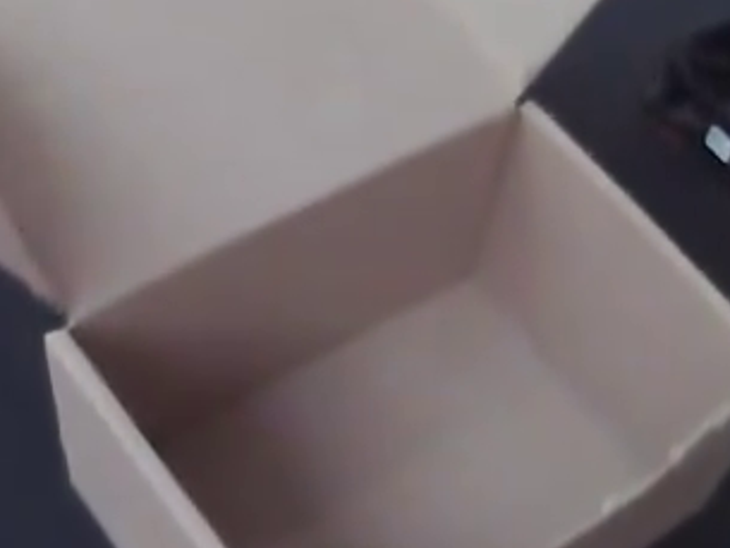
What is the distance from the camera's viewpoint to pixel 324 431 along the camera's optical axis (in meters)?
0.444

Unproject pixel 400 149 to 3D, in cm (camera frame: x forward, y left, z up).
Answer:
(40.0, -1.1, 3.8)

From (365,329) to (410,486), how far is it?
0.062 m

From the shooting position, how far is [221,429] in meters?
0.440

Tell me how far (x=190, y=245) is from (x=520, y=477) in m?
0.147

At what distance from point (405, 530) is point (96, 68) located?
0.582 feet

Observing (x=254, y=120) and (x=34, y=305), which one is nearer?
(x=254, y=120)

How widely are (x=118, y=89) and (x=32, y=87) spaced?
2.6 cm

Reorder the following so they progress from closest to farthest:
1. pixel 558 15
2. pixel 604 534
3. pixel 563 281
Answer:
pixel 604 534 → pixel 558 15 → pixel 563 281

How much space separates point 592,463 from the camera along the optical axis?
44.9cm

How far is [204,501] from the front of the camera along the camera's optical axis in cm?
42.2

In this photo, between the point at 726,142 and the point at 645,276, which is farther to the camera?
the point at 726,142

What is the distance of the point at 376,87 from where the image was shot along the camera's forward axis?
0.407 meters

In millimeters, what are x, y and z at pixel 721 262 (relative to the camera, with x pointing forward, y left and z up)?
(520, -145, 7)

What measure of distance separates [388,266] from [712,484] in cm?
13.1

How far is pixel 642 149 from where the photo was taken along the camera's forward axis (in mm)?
553

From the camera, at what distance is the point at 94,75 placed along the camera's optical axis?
38.6cm

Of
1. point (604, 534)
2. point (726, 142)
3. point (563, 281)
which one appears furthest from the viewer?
point (726, 142)

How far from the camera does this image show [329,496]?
0.429 meters

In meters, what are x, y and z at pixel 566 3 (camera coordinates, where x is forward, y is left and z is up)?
(0.397, -0.063, 0.085)

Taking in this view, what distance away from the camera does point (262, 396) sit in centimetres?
45.0

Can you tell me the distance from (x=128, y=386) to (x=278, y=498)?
6.6 centimetres

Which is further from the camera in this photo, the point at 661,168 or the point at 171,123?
the point at 661,168
